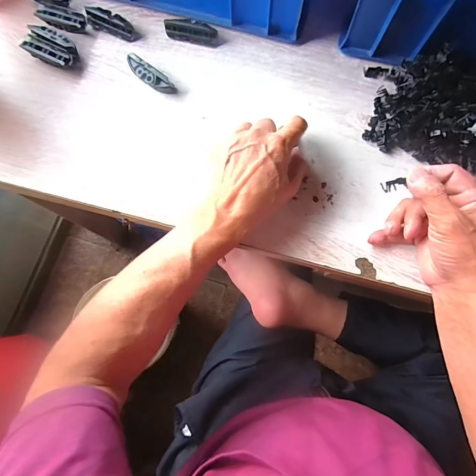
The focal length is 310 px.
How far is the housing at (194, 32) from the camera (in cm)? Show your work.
Edges: (164, 26), (218, 36)
True size ≈ 7.3 cm
Size in pixels = √((218 - 164)² + (36 - 26)²) = 55 px
Distance from the camera = focal length · true size / size in pixels = 310 · 7.3 / 55 = 41.1 cm
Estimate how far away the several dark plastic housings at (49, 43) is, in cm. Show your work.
Edges: (27, 34), (79, 60)
True size ≈ 7.6 cm
Size in pixels = √((79 - 27)² + (60 - 34)²) = 58 px
Distance from the camera = focal length · true size / size in pixels = 310 · 7.6 / 58 = 40.6 cm
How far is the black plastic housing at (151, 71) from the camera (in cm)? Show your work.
Edges: (127, 60), (176, 93)
True size ≈ 7.6 cm
Size in pixels = √((176 - 127)² + (93 - 60)²) = 59 px
Distance from the camera = focal length · true size / size in pixels = 310 · 7.6 / 59 = 39.9 cm
